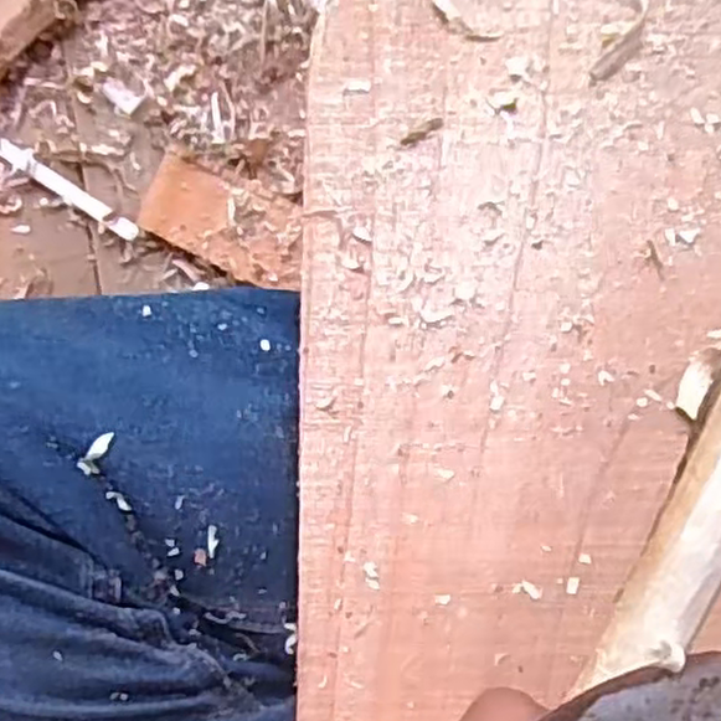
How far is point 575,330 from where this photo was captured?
0.294 metres

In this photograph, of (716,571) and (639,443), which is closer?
(716,571)

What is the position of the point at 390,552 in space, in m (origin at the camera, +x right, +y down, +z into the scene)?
(0.009, 0.061, 0.273)

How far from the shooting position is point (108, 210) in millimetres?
480

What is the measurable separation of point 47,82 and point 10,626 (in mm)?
332

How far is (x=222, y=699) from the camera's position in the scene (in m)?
0.279

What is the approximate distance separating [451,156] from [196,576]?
163 millimetres

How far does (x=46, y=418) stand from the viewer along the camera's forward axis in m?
0.260

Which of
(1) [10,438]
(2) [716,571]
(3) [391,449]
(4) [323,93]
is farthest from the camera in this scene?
(4) [323,93]

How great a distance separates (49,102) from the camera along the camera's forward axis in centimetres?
48.5

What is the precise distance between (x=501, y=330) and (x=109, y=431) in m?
0.129

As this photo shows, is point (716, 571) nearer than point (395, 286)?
Yes

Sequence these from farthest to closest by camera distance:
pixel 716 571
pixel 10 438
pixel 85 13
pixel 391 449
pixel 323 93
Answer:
pixel 85 13, pixel 323 93, pixel 391 449, pixel 10 438, pixel 716 571

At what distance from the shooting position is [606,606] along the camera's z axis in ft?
0.887

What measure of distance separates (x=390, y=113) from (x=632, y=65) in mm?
84

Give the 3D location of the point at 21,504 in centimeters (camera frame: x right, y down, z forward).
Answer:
(-9.6, 4.1, 24.5)

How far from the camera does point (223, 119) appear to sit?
480mm

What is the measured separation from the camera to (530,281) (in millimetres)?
298

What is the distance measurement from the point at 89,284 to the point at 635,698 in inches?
16.22

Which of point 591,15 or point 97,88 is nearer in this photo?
point 591,15

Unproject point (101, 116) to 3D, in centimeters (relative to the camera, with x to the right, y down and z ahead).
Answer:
(-13.7, -12.7, 48.3)

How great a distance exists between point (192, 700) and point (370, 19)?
23.8 cm

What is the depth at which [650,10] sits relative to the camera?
32.1 centimetres
